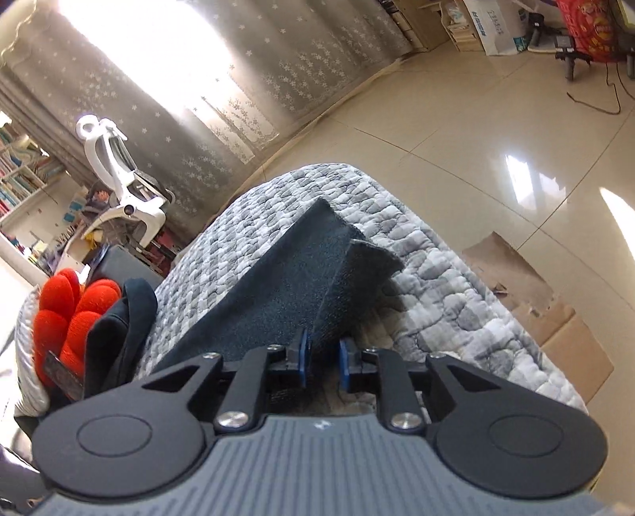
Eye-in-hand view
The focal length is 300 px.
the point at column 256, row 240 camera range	0.32 m
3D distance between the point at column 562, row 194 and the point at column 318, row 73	1.74 m
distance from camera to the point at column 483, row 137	0.75 m
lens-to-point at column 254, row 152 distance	1.94 m
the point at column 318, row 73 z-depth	1.69 m
